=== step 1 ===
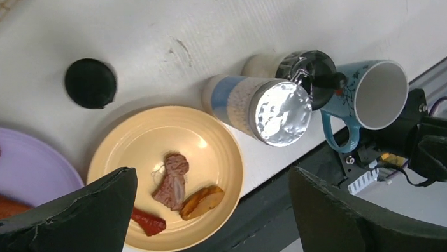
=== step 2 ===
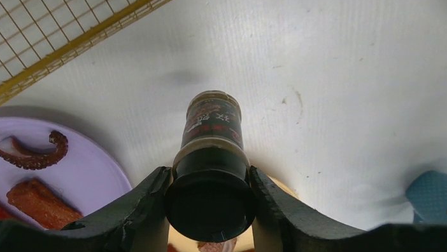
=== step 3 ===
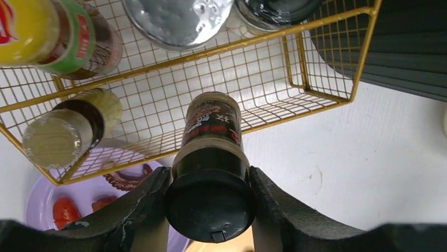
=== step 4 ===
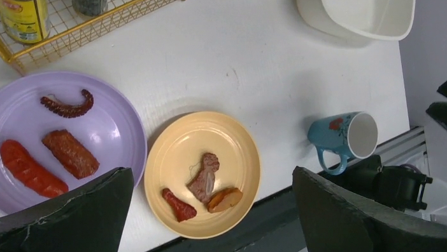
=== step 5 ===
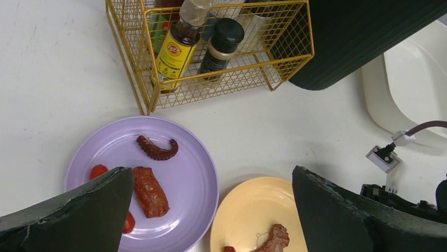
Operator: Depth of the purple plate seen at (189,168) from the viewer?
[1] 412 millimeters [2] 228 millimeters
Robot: 1
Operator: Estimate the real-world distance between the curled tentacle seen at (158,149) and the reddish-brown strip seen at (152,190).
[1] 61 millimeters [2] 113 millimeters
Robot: 1
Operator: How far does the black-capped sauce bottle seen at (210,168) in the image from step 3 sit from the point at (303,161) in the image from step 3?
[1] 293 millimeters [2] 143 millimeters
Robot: 1
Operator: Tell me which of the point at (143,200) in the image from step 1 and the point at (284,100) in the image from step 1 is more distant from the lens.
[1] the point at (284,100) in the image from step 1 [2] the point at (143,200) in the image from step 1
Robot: 2
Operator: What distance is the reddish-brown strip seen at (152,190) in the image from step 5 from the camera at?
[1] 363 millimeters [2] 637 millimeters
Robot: 1
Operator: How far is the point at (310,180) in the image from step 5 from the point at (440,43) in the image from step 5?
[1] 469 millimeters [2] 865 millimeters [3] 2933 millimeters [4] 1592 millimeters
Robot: 2
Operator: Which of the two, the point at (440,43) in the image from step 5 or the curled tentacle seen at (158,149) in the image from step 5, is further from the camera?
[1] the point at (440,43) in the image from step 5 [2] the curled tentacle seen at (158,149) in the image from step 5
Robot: 1
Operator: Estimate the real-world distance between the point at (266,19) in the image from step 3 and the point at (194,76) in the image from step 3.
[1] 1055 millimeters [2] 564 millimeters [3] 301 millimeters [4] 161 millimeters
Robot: 4
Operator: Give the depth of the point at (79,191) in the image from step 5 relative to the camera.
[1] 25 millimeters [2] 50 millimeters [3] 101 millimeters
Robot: 3
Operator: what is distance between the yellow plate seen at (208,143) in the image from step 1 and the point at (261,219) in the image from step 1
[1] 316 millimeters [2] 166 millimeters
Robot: 2
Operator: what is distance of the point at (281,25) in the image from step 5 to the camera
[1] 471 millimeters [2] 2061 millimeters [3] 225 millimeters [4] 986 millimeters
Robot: 1
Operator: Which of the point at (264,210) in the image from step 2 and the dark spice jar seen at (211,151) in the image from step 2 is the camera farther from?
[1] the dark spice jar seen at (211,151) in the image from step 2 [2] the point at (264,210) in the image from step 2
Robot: 1
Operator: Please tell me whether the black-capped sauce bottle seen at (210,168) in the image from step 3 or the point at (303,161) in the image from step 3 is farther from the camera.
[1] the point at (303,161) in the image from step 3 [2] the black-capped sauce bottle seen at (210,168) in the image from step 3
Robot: 1
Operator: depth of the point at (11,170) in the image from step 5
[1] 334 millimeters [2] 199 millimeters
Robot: 1
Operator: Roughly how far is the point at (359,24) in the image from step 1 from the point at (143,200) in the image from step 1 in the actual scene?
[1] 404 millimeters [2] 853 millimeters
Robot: 1
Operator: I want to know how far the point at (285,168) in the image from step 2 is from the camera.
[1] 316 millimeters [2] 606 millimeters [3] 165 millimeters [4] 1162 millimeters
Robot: 1
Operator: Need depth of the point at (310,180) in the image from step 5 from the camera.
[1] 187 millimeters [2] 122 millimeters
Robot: 2
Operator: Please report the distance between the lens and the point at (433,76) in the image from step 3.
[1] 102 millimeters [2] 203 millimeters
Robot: 2
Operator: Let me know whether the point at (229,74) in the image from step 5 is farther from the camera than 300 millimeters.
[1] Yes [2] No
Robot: 1
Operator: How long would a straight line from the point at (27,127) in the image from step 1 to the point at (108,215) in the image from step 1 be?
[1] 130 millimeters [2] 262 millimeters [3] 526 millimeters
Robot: 2
